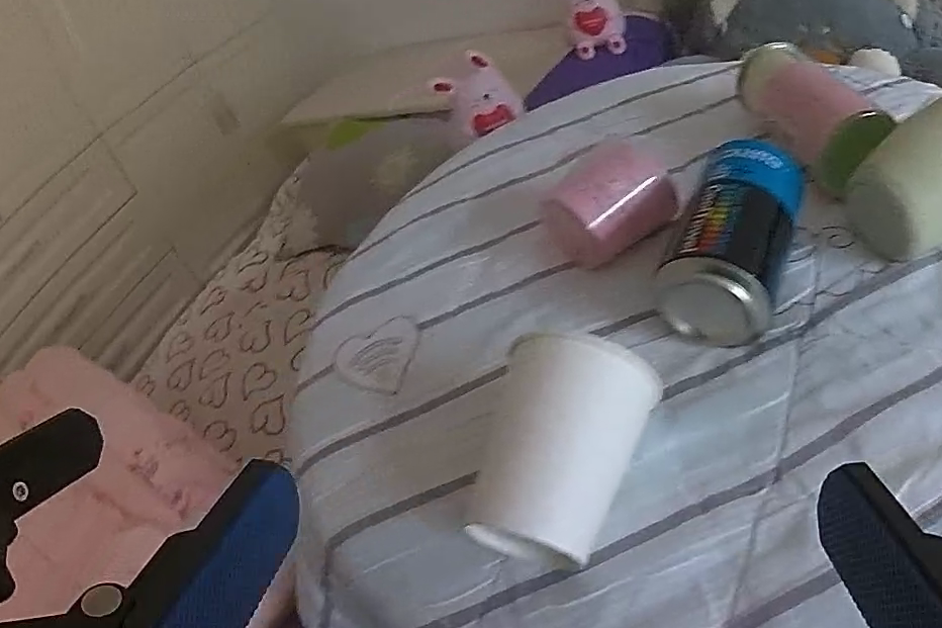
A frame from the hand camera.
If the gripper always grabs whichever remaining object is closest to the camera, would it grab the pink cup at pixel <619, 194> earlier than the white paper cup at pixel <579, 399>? no
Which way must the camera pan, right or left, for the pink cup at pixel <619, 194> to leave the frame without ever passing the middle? left
